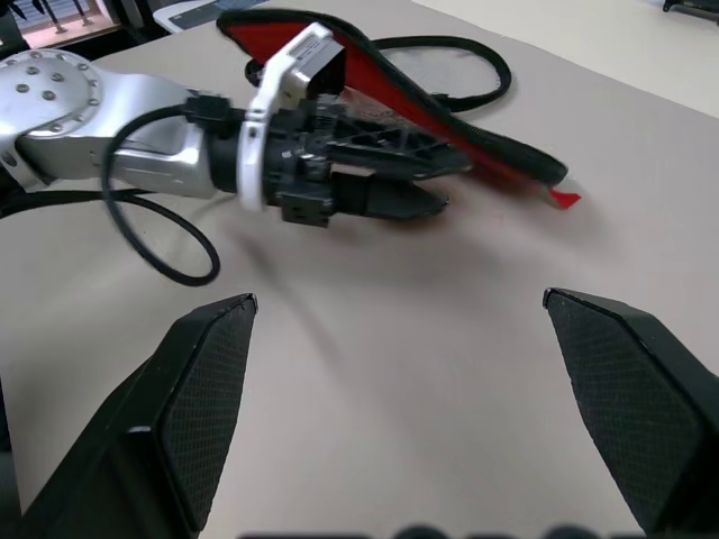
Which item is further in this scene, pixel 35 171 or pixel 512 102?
pixel 512 102

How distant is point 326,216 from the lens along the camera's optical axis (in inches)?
10.11

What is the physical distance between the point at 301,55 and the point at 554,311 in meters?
0.242

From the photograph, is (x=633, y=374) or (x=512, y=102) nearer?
(x=633, y=374)

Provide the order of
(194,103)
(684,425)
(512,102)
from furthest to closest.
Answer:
(512,102)
(194,103)
(684,425)

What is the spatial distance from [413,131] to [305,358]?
14.7 cm

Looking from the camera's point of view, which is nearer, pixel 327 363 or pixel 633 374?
pixel 633 374

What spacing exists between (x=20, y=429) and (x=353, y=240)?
24.2 centimetres

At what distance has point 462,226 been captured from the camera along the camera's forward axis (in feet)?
1.072

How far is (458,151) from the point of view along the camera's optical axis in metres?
0.249

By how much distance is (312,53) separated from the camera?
28.2cm

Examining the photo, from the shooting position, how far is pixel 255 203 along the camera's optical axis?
0.832 ft

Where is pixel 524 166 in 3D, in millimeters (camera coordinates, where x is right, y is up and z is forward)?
(116, 72, 307)

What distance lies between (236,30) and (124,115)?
14.7cm

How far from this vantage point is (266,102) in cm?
24.9

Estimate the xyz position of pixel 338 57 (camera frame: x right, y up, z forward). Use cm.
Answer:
(-1.3, 14.1, 29.2)

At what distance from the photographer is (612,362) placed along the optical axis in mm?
78

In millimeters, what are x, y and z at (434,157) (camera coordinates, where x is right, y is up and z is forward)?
(42, 61, 242)

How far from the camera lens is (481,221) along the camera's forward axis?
0.328 meters

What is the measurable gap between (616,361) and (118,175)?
26.8cm

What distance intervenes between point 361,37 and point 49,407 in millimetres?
316

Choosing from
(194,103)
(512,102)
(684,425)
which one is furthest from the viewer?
(512,102)

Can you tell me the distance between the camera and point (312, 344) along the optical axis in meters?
0.275
